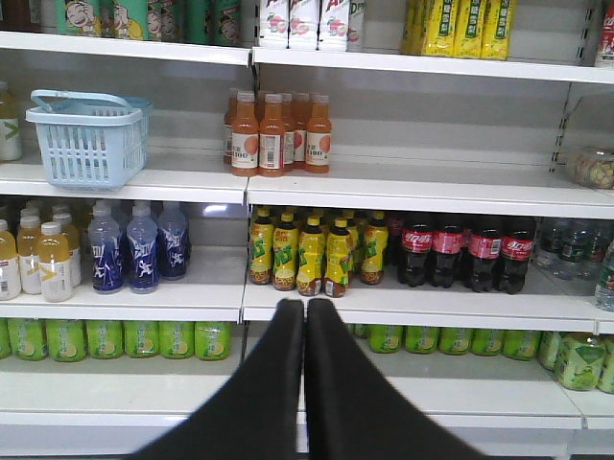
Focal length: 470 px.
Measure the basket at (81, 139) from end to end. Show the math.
Actual span ≈ 24.3 cm
Edges: (38, 137), (147, 144)
Apparent span = √((147 − 38)² + (144 − 137)²) = 109 px
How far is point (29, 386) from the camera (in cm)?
120.6
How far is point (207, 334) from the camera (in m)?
1.32
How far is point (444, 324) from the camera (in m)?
1.19
